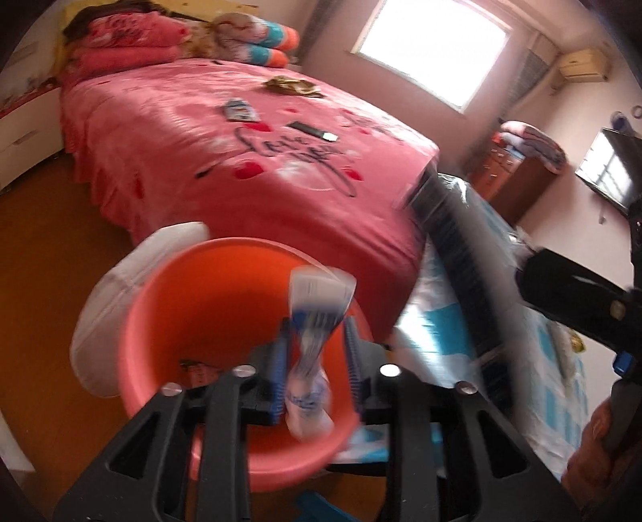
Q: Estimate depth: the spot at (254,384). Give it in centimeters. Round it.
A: 7 cm
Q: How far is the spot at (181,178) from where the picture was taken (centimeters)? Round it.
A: 37 cm
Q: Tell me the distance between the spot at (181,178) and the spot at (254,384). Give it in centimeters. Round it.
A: 41 cm
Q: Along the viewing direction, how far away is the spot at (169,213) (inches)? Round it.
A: 15 in
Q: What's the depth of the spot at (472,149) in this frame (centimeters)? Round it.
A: 206 cm
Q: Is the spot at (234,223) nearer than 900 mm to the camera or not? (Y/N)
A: Y
